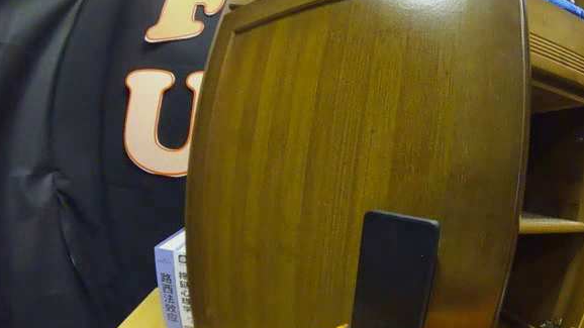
What is the distance between the camera and the surface at column 566, row 108, in cm? Roughly is fine.
Estimated at 39 centimeters.
What depth does the camera see the surface at column 501, row 3 at, in cm? Roughly is fine.
11 centimeters, roughly.
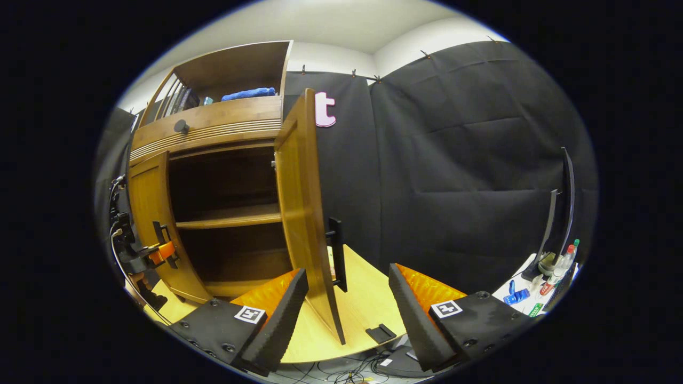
What is the distance between the camera and the surface at column 365, row 72, in cm? Roughly is fine.
Estimated at 118 centimeters.
What depth does the camera see the blue cloth near column 248, row 93 at, in cm? Roughly is fine.
39 centimeters, roughly.
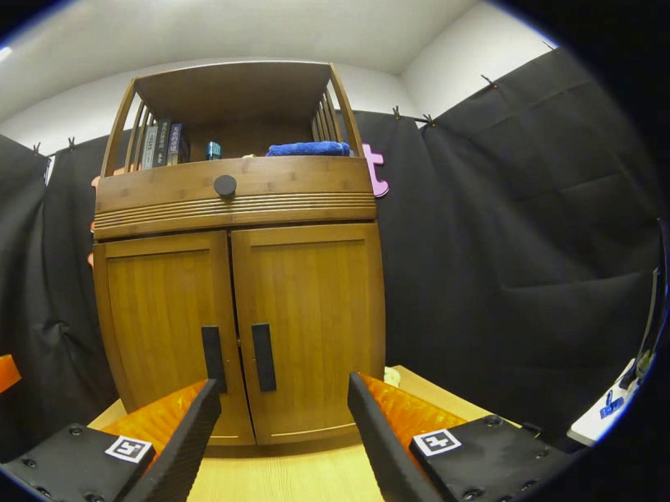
What is the distance between the camera and the shoe cabinet near column 238, row 293, in cm? Roughly is fine.
Estimated at 45 centimeters.
What depth does the camera see the surface at column 106, row 398 at, in cm? Roughly is fine.
67 centimeters, roughly.
